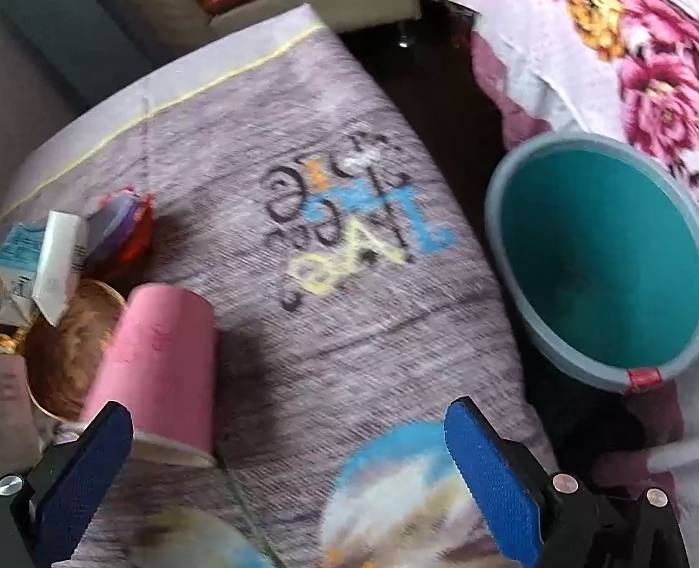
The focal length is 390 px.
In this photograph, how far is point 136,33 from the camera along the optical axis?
30.61 inches

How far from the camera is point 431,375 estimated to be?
0.615 feet

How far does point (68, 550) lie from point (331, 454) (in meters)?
0.140

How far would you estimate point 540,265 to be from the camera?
44.3cm

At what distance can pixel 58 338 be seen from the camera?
0.731ft

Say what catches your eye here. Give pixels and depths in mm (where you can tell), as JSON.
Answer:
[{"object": "round brown bowl", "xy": [69, 350], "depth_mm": 226}, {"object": "teal bin", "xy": [600, 257], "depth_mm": 396}, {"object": "purple printed cloth", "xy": [356, 332], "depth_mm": 206}, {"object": "floral blanket", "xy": [669, 50]}]

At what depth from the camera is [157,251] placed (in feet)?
0.863

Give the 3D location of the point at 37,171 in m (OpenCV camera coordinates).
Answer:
(-0.433, -0.169, 0.396)

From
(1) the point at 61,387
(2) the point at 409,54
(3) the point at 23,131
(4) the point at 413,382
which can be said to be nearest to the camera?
(4) the point at 413,382

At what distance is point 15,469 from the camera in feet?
0.413

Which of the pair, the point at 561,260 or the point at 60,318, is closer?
the point at 60,318

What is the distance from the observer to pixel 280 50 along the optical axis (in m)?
0.360

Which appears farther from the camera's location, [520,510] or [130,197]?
[130,197]

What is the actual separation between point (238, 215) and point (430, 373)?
169 millimetres

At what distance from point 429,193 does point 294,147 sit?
0.370 feet

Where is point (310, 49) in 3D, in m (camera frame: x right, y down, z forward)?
(-0.031, -0.237, 0.335)

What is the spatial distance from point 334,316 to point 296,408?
0.180 feet

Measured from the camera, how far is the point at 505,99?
0.585 m
